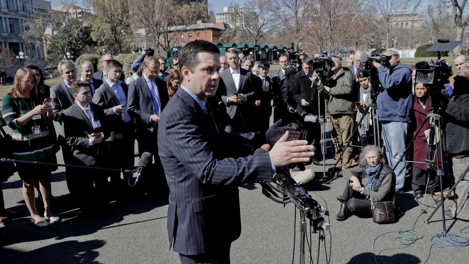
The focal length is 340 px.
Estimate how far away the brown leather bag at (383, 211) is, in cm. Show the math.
Edges: (371, 212), (394, 212)
Real span ≈ 29.4 cm
Span in pixels = 394 − 371 = 23 px
Distance = focal length × real span ÷ span in pixels = 340 × 29.4 ÷ 23 = 434.6 cm
